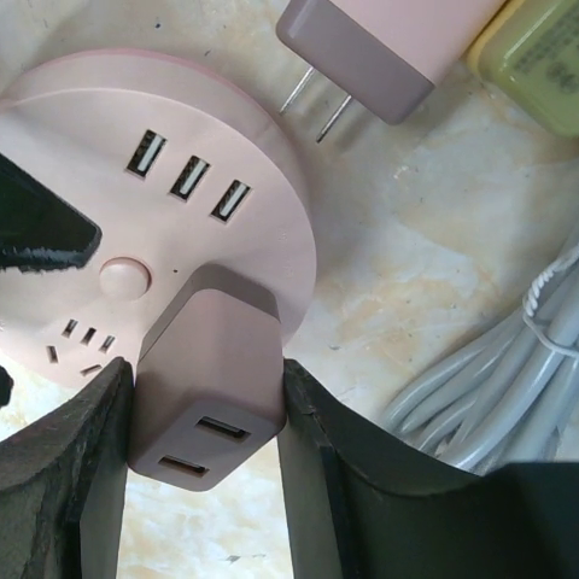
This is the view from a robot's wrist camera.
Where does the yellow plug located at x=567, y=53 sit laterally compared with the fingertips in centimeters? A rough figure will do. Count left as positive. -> -7
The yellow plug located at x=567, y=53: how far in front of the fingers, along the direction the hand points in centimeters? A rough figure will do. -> 2
